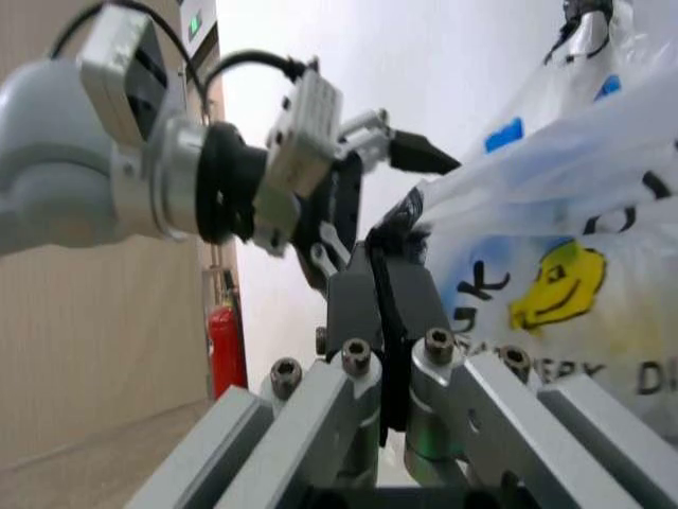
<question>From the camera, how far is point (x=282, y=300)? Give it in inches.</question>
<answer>From the lens, point (x=282, y=300) is about 29.6 inches away.</answer>
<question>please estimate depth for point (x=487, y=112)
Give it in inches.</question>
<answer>Measured from the camera, point (x=487, y=112) is 16.8 inches away.</answer>
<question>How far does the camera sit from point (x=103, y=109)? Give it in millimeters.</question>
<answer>Relative to the camera, point (x=103, y=109) sits at a depth of 189 millimeters.</answer>
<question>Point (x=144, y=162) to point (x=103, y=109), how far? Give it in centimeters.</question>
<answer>Measured point to point, point (x=144, y=162) and point (x=103, y=109) are 3.4 centimeters apart.</answer>
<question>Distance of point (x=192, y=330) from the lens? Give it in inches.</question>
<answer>The camera sees point (x=192, y=330) at a depth of 79.2 inches.</answer>
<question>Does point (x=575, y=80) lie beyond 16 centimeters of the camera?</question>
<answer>Yes</answer>
